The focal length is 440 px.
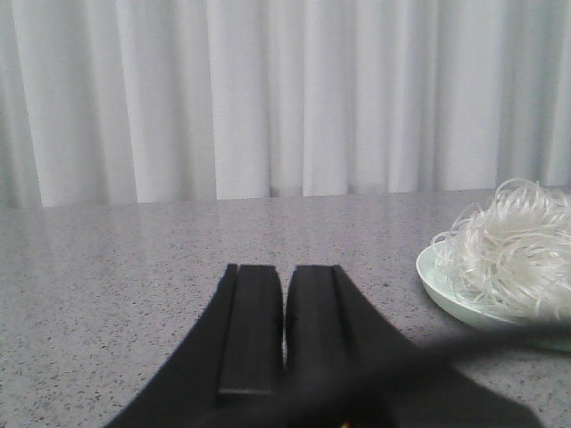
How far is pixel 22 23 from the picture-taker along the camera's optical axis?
0.66 meters

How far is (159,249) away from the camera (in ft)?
1.68

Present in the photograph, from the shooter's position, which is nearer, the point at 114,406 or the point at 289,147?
the point at 114,406

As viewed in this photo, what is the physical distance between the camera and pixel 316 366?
78 mm

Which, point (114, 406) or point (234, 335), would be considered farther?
point (114, 406)

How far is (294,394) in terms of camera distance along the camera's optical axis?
0.241 ft

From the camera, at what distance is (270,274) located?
107 millimetres

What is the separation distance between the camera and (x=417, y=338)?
1.005 feet

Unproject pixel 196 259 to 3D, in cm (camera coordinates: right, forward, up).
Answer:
(-9.7, 47.6, -7.1)

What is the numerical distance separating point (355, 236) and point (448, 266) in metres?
0.15

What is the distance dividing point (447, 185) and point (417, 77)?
0.19 meters

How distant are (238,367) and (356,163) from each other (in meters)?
0.69

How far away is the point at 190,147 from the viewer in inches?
29.23

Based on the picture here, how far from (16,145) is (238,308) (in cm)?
77.8

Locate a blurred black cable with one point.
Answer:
(473, 343)

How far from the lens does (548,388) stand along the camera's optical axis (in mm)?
255

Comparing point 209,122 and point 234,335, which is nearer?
point 234,335

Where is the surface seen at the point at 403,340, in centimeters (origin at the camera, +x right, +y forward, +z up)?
(2.1, 7.9, -2.6)
